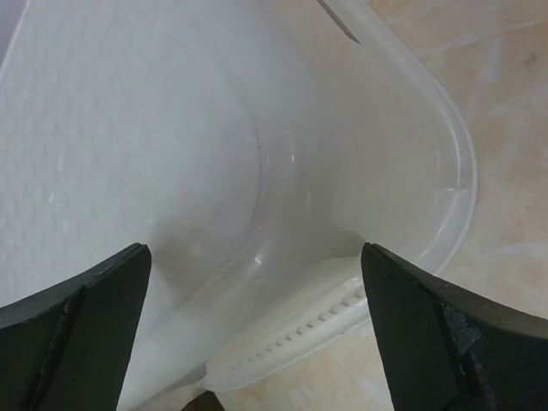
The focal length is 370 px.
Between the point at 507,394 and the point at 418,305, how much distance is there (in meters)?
0.034

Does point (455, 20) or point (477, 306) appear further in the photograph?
point (455, 20)

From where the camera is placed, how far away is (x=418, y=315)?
3.95 inches

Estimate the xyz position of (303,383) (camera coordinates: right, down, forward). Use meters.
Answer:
(0.022, 0.138, 0.288)

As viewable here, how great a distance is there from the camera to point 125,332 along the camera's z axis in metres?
0.117

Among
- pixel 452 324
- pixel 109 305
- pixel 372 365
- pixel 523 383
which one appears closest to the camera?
pixel 523 383

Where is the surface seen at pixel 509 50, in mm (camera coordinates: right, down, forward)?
(126, -84, 204)

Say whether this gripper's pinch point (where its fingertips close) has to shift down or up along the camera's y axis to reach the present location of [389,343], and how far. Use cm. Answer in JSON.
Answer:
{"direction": "down", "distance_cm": 2.5}

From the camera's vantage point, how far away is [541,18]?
0.196m

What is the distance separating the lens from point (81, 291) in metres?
0.091

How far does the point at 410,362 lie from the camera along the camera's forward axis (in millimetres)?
105

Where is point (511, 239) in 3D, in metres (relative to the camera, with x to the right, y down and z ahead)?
(0.130, 0.019, 0.209)

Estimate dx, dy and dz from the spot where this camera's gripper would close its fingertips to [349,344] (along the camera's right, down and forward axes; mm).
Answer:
(61, 79, 116)

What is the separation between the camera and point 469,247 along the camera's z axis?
22.0cm

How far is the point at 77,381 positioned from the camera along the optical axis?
0.281 feet

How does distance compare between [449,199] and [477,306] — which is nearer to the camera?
[477,306]

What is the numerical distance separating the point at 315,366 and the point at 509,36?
24.6cm

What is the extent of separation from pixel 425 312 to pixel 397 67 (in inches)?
6.95

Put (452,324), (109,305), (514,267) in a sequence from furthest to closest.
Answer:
(514,267)
(109,305)
(452,324)

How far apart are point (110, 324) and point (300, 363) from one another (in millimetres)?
215

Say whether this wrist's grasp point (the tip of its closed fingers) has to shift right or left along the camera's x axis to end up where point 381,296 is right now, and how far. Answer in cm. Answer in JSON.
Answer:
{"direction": "right", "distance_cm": 4.5}

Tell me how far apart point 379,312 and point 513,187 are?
0.426 feet

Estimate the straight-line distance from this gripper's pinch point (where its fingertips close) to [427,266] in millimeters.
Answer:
128

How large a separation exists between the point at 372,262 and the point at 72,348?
100 millimetres

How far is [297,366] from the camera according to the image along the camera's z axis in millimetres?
290

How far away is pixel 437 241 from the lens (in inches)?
8.74
